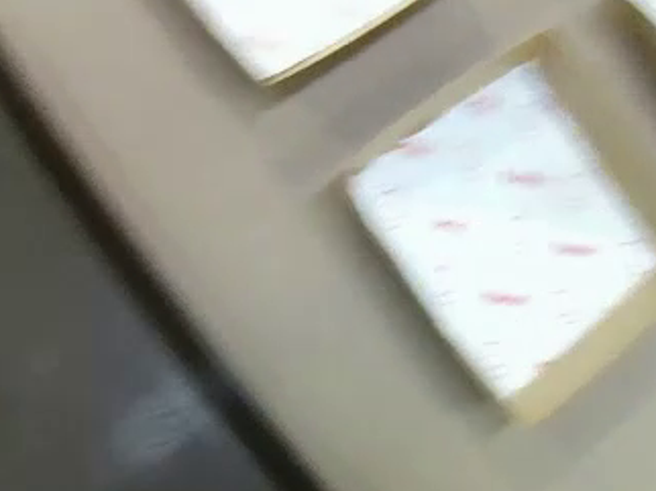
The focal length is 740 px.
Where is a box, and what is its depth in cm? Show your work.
Location: (514, 204)
Endpoints: (438, 93), (622, 352)
Apparent size = √((622 - 438)² + (352 - 93)²) = 318 px
Physical size ≈ 15.7 cm
Distance from the camera = focal length · physical size / apparent size = 740 · 15.7 / 318 = 36.5 cm
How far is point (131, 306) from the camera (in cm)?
31.6
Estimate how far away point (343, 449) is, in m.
0.337
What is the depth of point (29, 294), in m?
0.307
